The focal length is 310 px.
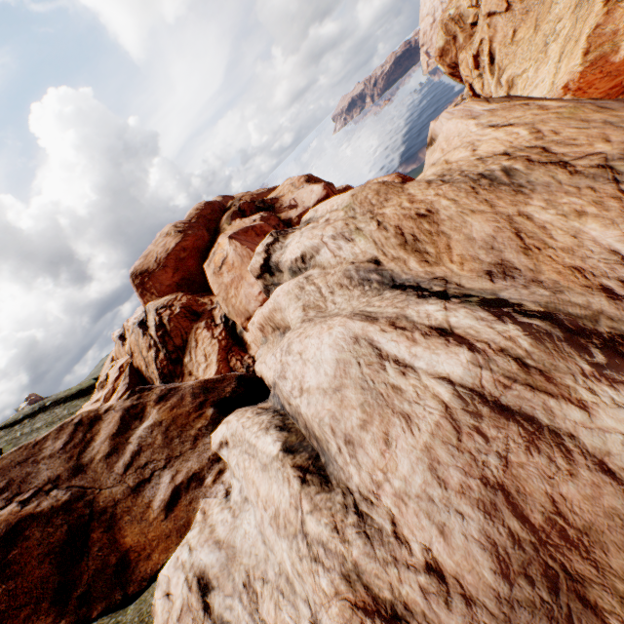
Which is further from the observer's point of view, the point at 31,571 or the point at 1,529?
the point at 1,529

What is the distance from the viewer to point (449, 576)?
2.04 m

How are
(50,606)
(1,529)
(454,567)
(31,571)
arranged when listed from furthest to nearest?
(1,529) → (31,571) → (50,606) → (454,567)

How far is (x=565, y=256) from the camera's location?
2.85 metres

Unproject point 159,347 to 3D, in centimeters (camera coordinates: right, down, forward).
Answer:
(-1826, 426, 3734)

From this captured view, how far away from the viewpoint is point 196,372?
36219 mm

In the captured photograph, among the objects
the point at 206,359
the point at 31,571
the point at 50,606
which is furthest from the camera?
the point at 206,359

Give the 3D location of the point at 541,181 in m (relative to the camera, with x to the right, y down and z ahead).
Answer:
(2.49, -1.41, 3.39)

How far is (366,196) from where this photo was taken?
15.3 feet

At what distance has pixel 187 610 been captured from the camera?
2.85m

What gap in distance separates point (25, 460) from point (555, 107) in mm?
9333

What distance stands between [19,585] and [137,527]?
51.7 inches

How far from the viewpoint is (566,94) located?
79.0 feet

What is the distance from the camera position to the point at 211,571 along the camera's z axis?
3010 millimetres

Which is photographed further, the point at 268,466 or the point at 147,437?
the point at 147,437

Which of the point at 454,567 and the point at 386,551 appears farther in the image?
the point at 386,551

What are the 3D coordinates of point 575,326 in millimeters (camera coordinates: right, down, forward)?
(2070, 111, 2449)

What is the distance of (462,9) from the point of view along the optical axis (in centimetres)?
3781

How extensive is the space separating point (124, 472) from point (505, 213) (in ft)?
19.8

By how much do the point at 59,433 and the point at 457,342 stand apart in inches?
252

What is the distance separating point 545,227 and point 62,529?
21.8ft

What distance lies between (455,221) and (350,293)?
1480 millimetres

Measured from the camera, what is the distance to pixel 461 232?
11.4ft
